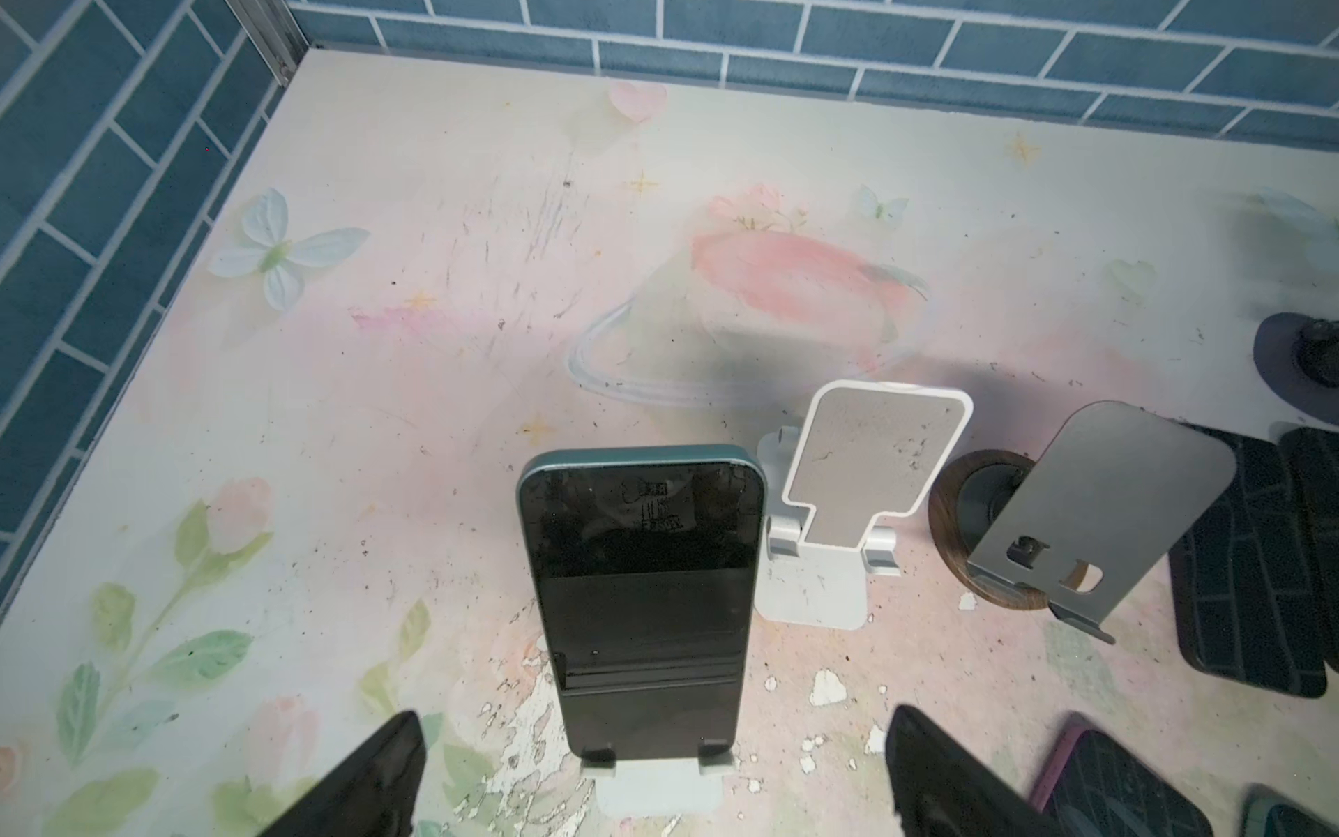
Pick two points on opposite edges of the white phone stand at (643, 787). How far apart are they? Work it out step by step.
Actual size ≈ 6.5 cm
Edges: (596, 790), (722, 783)
Size in pixels = sqrt((722 - 596)^2 + (790 - 783)^2) = 126 px
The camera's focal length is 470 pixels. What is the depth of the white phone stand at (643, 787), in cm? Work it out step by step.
Distance = focal length * actual size / size in pixels = 470 * 6.5 / 126 = 24.2 cm
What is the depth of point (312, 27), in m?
0.46
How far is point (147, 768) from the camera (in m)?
0.24
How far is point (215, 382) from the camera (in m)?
0.32
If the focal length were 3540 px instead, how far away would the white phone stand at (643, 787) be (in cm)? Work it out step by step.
Distance = focal length * actual size / size in pixels = 3540 * 6.5 / 126 = 182.6 cm
